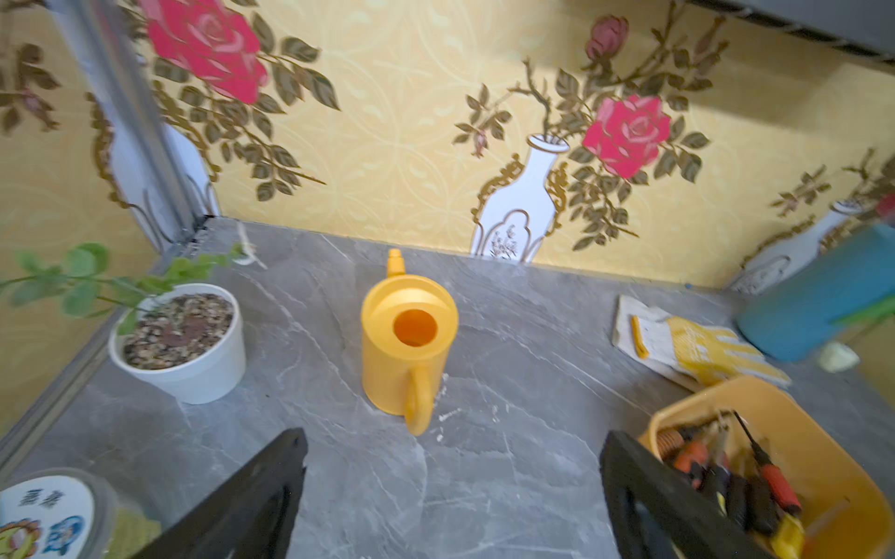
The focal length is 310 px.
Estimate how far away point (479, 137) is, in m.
0.444
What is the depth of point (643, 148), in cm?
46.6
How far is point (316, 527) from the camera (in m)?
0.267
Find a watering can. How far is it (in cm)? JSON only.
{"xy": [409, 348], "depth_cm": 27.1}
